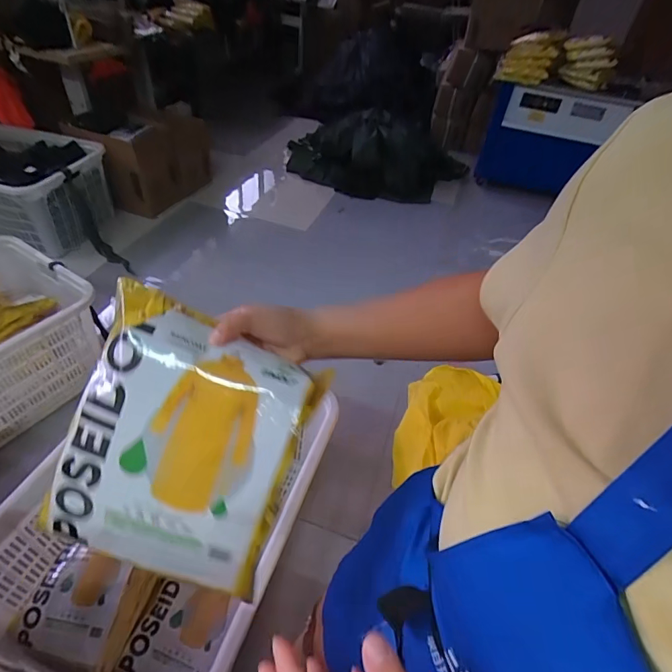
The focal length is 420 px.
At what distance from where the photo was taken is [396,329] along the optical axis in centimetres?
45.3

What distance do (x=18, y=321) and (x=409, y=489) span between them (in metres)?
1.64

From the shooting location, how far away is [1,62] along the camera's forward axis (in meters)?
2.04

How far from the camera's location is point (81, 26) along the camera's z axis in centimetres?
209.8

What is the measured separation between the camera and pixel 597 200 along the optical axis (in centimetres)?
21.2

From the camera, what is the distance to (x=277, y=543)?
90.0 cm

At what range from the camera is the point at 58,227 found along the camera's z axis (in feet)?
6.91

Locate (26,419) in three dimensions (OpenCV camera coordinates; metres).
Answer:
(-1.073, 0.290, 1.473)

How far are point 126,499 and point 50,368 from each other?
4.290ft

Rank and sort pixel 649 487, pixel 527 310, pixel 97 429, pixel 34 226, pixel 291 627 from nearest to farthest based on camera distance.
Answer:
pixel 649 487
pixel 527 310
pixel 97 429
pixel 291 627
pixel 34 226

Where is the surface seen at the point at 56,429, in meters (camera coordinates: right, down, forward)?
(-1.016, 0.338, 1.543)

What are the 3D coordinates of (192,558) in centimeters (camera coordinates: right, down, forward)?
(-15.0, 23.2, 44.3)

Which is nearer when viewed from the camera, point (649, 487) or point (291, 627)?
point (649, 487)

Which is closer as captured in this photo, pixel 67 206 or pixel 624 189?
pixel 624 189

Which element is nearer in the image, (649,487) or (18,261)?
(649,487)

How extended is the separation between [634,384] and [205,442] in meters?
0.37

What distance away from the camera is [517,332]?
10.43 inches

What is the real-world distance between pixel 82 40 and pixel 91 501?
263.5 centimetres

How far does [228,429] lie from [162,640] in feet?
3.07

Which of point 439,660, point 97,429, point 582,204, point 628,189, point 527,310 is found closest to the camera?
point 628,189

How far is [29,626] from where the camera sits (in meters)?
0.96

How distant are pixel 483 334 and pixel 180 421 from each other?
32.4 cm

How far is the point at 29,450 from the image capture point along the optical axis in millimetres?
1471
